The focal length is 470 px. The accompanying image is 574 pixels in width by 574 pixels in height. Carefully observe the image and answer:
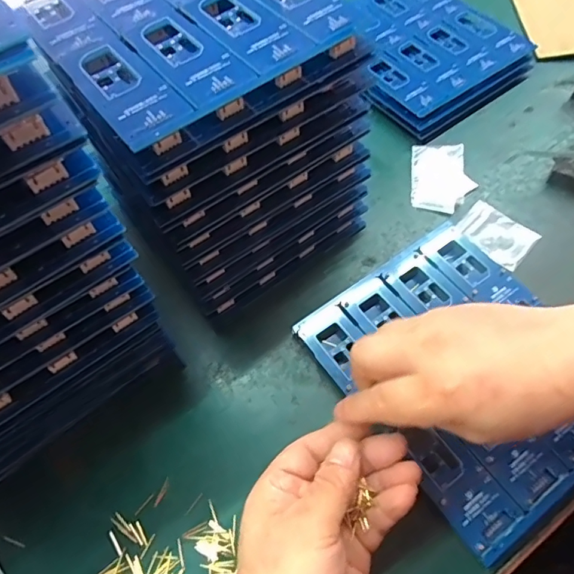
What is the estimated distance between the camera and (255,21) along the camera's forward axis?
0.285 meters

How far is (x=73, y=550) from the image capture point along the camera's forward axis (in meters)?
0.297

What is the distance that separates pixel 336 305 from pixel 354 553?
16.7 centimetres

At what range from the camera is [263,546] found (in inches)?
9.32

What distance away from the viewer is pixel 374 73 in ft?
1.570

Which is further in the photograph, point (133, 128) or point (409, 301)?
point (409, 301)

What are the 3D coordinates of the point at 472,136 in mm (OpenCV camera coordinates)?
(181, -146, 461)

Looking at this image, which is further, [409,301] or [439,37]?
[439,37]

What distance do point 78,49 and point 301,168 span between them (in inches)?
6.07

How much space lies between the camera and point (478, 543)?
0.281 metres

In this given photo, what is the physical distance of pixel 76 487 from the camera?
0.311 m

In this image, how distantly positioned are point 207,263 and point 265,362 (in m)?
0.087

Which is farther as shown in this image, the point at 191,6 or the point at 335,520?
the point at 191,6

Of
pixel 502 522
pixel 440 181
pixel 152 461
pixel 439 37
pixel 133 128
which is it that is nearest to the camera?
pixel 133 128

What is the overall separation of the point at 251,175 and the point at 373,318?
14.0 cm

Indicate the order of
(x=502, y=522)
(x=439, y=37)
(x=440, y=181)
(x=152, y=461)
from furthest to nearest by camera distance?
(x=439, y=37) → (x=440, y=181) → (x=152, y=461) → (x=502, y=522)

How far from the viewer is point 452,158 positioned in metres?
0.436

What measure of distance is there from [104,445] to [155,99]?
0.226 meters

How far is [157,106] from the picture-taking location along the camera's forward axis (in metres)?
0.250

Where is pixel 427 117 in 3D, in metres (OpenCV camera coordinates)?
(0.134, -0.162, 0.454)

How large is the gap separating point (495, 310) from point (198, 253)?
0.621 feet

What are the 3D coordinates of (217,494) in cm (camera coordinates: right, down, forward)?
(-4.6, 13.8, 31.6)

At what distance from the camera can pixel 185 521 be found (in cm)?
30.6
